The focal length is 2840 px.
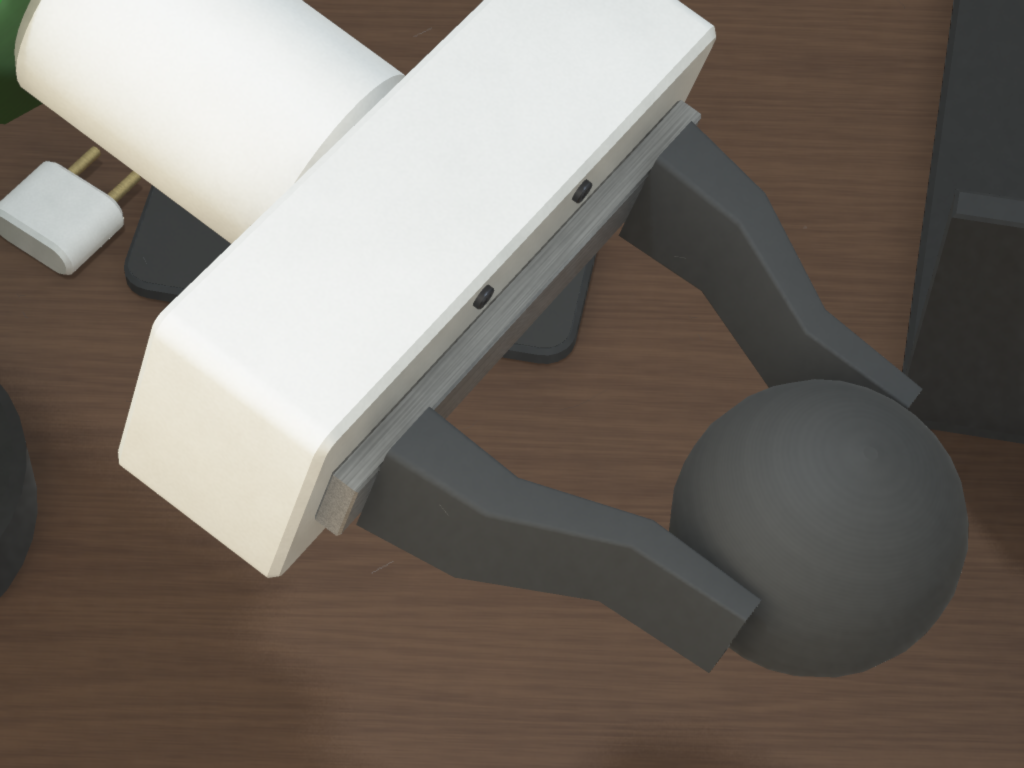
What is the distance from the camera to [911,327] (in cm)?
97.2

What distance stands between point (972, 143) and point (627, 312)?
0.142 m

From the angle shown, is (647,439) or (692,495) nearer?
(692,495)

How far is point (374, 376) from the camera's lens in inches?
19.82

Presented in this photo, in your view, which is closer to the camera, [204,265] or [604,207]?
[604,207]

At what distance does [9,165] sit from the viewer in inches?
40.37

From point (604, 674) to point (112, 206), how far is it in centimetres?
24.6

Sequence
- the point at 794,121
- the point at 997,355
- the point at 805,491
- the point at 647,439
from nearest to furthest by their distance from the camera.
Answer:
the point at 805,491 < the point at 997,355 < the point at 647,439 < the point at 794,121

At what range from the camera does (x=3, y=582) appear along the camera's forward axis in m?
0.913

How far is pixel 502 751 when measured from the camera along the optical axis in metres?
0.890

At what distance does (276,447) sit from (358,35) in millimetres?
579

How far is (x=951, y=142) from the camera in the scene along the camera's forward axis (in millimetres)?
1018

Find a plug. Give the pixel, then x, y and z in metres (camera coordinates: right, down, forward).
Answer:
(62, 214), at (-0.157, -0.059, 0.991)

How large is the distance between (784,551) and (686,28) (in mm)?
114

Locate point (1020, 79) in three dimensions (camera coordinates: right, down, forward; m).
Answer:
(0.185, -0.111, 1.035)

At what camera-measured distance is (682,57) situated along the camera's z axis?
56.2 cm

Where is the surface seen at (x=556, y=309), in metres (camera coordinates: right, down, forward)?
(0.015, -0.026, 0.979)

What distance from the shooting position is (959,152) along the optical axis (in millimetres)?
1015
